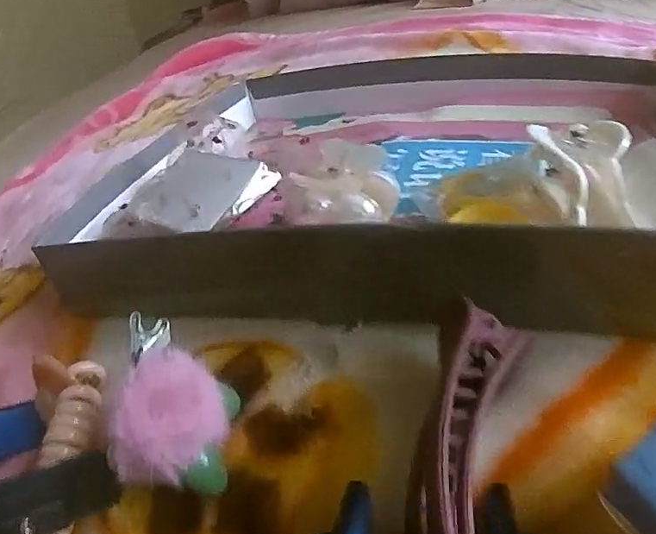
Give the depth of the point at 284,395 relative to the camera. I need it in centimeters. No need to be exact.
16 cm
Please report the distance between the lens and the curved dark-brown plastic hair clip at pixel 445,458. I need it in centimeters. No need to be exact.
9 cm
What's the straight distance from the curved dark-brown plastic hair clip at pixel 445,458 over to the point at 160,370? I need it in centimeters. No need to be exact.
8 cm
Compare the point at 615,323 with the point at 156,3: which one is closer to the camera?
the point at 615,323
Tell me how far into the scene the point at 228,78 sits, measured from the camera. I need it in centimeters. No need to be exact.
61 cm
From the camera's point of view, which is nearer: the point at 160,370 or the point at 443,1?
the point at 160,370
